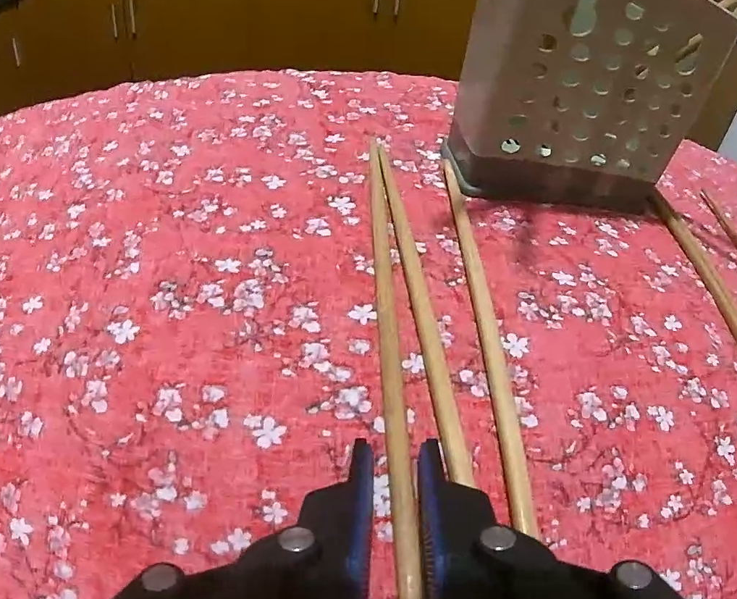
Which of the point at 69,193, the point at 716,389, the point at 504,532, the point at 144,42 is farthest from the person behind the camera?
the point at 144,42

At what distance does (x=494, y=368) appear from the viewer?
0.148m

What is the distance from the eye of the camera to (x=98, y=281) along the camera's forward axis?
0.165 meters

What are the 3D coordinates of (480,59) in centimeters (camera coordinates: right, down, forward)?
(5.1, -11.7, 18.8)

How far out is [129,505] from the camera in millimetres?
108

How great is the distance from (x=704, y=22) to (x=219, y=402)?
26.8cm

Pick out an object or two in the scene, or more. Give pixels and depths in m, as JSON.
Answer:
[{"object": "beige perforated plastic utensil holder", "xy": [594, 84], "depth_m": 0.175}]

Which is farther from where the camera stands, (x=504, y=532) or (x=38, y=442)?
(x=38, y=442)

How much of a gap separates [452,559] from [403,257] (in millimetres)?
134

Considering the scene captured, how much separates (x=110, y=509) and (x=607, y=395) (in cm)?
17.6

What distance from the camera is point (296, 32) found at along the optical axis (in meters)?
1.117

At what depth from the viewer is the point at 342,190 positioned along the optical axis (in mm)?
216

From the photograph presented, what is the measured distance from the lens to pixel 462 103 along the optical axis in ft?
0.717

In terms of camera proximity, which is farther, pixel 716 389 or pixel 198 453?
pixel 716 389

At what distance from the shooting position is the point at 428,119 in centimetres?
27.6

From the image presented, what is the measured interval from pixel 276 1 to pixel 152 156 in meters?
1.113

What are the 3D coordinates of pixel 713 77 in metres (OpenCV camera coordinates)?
(0.179, -0.126, 0.162)

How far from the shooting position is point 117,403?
130 mm
